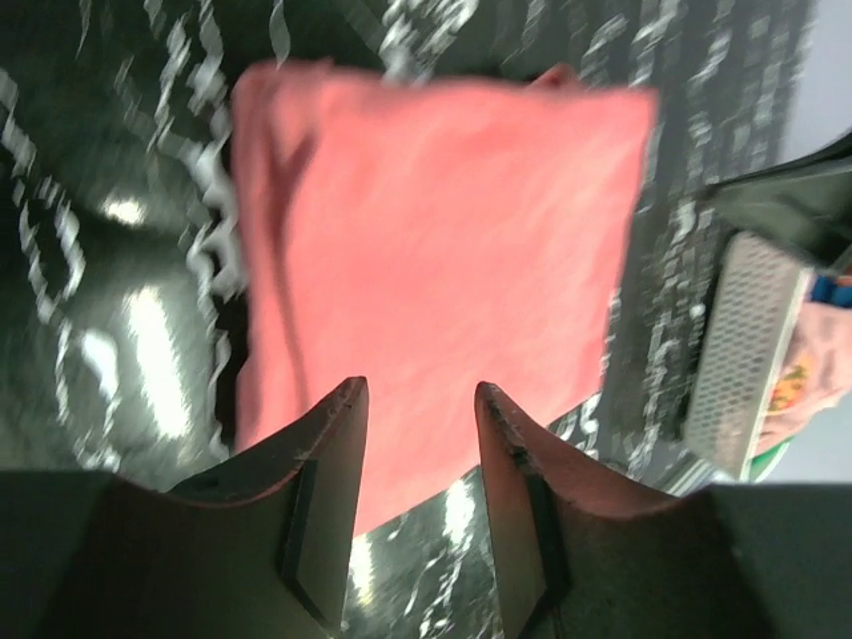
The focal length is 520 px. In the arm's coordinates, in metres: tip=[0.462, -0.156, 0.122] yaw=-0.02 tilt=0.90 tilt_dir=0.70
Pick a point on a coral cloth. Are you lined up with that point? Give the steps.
Coral cloth: at (433, 229)
Where the gripper would land if lowered vertically: (286, 327)
Gap right in the picture ~ 0.076 m
Gap up in the picture ~ 0.032 m
Picture right, in the arm's axes = (cos(yaw), sin(yaw)) = (cos(-0.02), sin(-0.02)) = (1.000, -0.020)
Picture up, in the arm's axes = (-sin(yaw), cos(yaw)) = (0.020, 1.000)
Move = gap right * picture right + gap up * picture up = 0.076 * (1.000, -0.020) + 0.032 * (0.020, 1.000) = (0.077, 0.030) m
New position = tip + move = (0.462, -0.156) + (0.077, 0.030) = (0.539, -0.126) m
Distance to move = sqrt(0.077**2 + 0.030**2) = 0.083 m
Lined up (within 0.02 m)? 0.083 >= 0.02, so no
